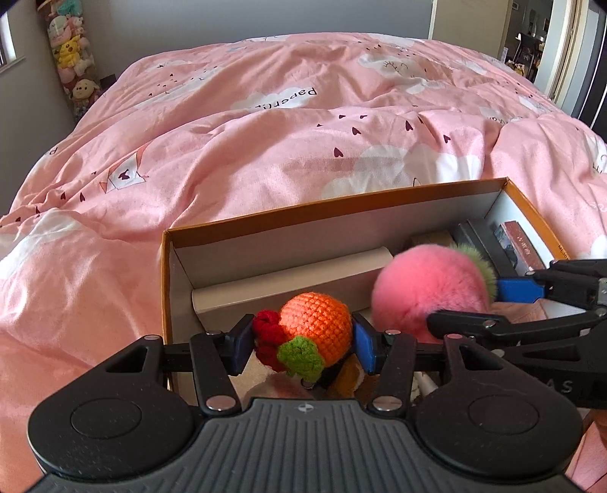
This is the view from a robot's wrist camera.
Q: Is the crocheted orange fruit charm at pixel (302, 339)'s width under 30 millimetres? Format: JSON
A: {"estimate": false}
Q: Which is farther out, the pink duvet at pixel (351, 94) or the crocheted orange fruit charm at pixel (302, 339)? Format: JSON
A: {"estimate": "pink duvet"}
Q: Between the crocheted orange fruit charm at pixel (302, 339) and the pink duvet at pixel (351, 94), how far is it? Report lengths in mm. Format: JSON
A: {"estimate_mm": 520}
